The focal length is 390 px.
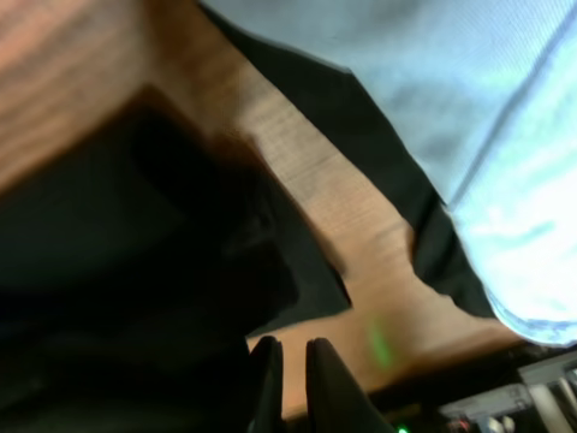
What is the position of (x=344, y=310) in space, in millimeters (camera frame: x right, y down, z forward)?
(31, 53, 219)

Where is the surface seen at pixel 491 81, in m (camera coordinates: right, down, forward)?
(0.058, -0.039, 0.110)

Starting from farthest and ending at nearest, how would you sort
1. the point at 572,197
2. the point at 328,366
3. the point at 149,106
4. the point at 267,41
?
the point at 572,197 → the point at 149,106 → the point at 267,41 → the point at 328,366

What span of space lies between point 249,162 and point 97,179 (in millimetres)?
53

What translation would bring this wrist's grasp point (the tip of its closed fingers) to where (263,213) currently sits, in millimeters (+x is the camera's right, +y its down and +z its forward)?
(-11, -36, 62)

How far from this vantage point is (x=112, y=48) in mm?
107

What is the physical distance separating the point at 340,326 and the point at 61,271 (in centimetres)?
15.7

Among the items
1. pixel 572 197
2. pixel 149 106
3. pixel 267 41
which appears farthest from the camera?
pixel 572 197

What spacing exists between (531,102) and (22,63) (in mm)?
146

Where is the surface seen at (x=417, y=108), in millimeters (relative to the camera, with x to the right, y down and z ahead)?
(40, -33, 119)

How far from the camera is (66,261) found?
0.528 ft

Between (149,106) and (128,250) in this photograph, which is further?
(128,250)

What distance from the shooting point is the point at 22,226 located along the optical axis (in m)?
0.148

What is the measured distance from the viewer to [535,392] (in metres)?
0.306

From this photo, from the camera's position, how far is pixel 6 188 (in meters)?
0.137

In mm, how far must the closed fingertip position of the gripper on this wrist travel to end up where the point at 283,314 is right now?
107

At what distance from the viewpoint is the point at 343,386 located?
0.067 metres

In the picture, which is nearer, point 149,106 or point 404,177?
point 149,106

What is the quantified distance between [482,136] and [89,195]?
0.444 feet

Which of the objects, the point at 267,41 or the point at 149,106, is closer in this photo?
the point at 267,41

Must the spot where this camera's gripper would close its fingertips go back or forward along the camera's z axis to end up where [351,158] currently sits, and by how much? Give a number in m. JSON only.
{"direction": "forward", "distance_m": 0.049}

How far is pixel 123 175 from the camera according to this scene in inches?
5.37

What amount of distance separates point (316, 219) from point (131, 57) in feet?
0.308

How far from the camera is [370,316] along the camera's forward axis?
0.241 meters

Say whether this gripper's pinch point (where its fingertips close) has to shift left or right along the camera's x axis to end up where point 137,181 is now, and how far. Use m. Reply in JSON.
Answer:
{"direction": "left", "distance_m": 0.054}

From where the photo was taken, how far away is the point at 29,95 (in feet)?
0.374

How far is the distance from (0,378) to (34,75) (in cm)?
15.8
